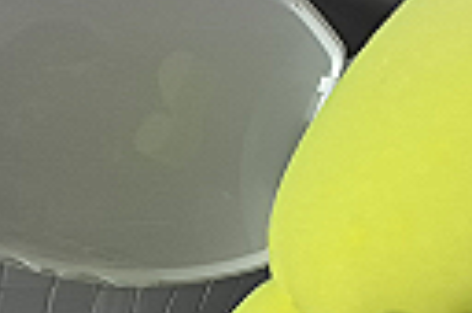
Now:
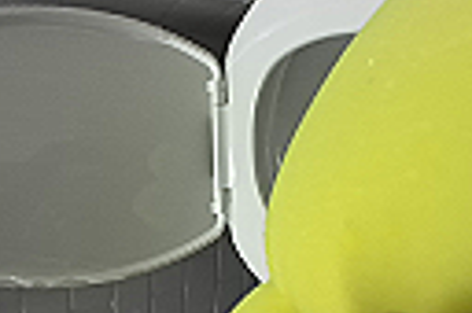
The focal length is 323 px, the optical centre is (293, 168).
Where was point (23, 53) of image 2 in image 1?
out of view
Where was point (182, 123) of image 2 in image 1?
[274, 119]
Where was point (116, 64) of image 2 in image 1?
[222, 20]
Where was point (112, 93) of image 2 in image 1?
[205, 57]
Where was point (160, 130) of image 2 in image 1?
[246, 120]
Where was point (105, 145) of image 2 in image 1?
[176, 120]
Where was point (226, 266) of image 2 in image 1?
hidden
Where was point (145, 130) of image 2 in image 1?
[229, 115]
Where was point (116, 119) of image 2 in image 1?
[199, 91]
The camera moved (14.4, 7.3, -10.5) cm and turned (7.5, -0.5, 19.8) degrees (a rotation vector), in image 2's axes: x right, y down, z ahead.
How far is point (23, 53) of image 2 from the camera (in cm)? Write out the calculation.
In image 1: out of view, so can't triangulate
Depth by eye: about 42.1 cm
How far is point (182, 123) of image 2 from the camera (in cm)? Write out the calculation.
In image 1: (274, 119)
Lens distortion: small
Without the rotation = (274, 119) rotated by (-7.5, 0.5, -19.8) degrees = (269, 170)
Disparity in x = 269 - 182 = 87 px
Pixels from centre = 269 - 293 = -24 px
Depth = (focal length * move right - pixels from centre * move ahead) / disparity = (323 * 14.4 - (-24) * (-10.5)) / 87 = (4651.2 - 252) / 87 = 4399.2 / 87 = 50.6 cm
